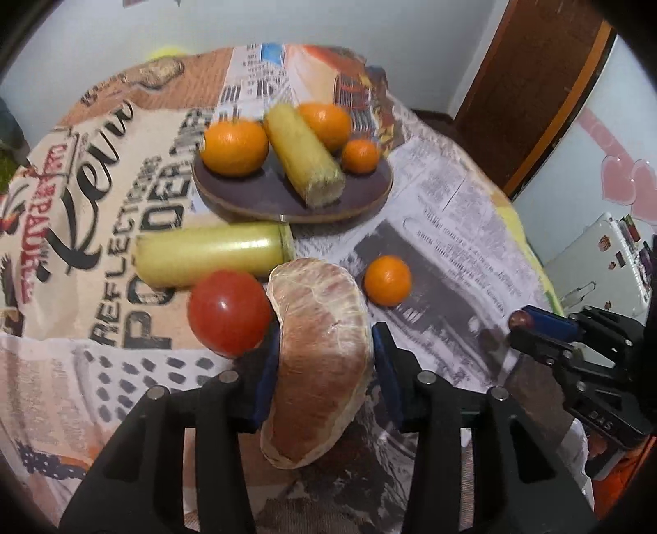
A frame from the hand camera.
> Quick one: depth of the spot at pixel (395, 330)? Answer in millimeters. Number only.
167
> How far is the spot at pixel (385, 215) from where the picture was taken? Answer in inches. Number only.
8.8
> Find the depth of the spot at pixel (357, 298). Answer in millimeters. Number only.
116
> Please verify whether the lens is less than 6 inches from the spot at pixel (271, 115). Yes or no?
no
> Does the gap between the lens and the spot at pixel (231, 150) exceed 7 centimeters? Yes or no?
yes
